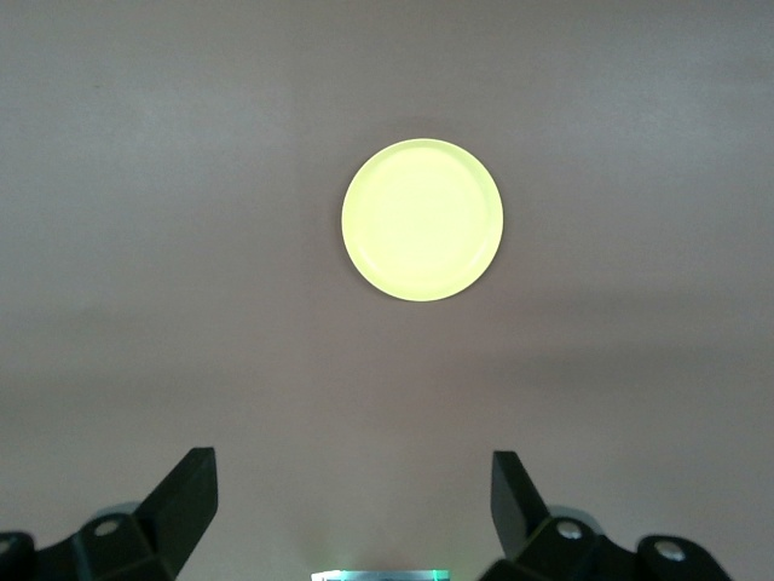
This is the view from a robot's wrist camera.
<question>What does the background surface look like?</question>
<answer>It is a plain, smooth grey surface with faint lighter and darker patches.</answer>
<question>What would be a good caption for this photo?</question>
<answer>A robot gripper's view of a round, pale yellow-green disc on a plain grey surface.</answer>
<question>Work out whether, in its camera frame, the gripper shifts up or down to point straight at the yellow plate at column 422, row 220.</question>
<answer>up</answer>
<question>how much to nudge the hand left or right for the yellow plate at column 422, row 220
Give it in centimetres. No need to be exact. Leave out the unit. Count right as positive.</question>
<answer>5</answer>
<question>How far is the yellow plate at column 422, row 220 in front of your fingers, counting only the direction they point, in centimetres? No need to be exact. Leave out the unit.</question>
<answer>39</answer>
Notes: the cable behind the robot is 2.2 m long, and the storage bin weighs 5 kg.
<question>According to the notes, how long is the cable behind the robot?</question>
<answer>The cable behind the robot is 2.2 m long.</answer>
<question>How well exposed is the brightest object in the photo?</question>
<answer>It is overexposed, so its middle looks washed out with little detail.</answer>
